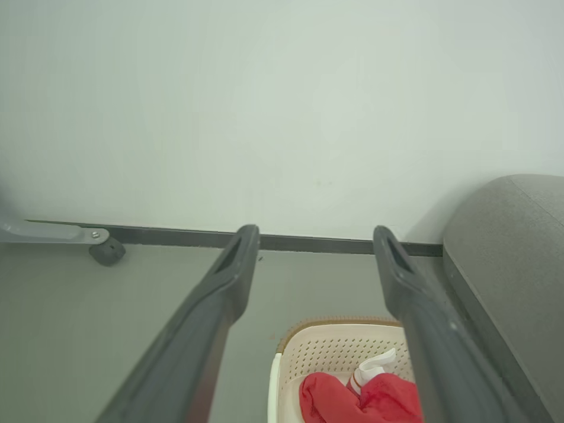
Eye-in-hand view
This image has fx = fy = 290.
- For the spot at pixel (415, 202) and the spot at pixel (50, 51), which is farther from the camera?
- the spot at pixel (415, 202)
- Determine whether the spot at pixel (58, 386) is positioned at a distance of less than 27 centimeters from the camera. True or false?
- false
- Tell me the distance between the camera and the spot at pixel (473, 17). Measure in cm.
- about 44.0 centimeters
- If I'm looking through this camera, how far away is the spot at pixel (256, 133) (cm)?
- about 56.0 centimeters
- which is deeper the spot at pixel (553, 263) or the spot at pixel (34, 342)
- the spot at pixel (34, 342)
- What is the distance between the spot at pixel (473, 17) and the spot at pixel (415, 202), measured point to point (cm)?
- about 38.1 centimeters
